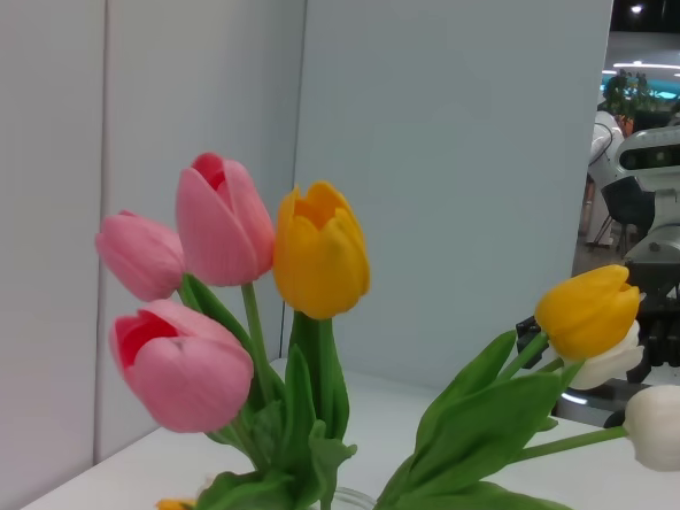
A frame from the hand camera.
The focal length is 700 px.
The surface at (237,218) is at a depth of 9.3in.
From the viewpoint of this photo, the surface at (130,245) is 12.2in away.
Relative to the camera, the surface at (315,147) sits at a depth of 40.3in.
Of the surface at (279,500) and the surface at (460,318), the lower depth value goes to the surface at (279,500).
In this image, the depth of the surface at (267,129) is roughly 37.2in.
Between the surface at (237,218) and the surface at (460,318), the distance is 31.1in.
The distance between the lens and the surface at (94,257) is 26.2in.
